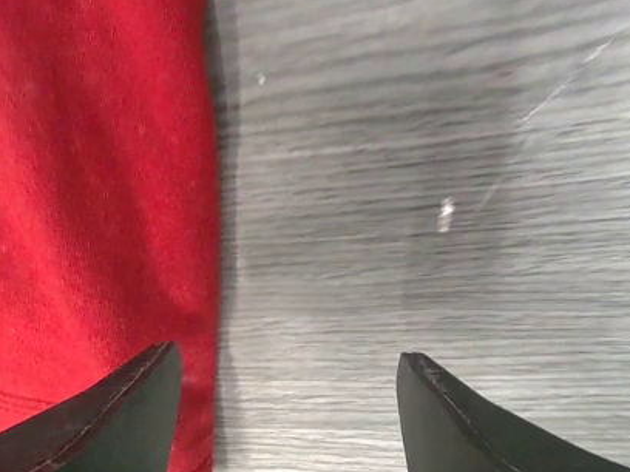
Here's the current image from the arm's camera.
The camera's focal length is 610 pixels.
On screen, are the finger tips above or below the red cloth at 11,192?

below

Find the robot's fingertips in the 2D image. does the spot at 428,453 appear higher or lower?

lower

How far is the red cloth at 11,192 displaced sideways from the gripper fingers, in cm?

7.0 cm left

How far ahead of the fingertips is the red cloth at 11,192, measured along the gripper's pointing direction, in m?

0.035 m

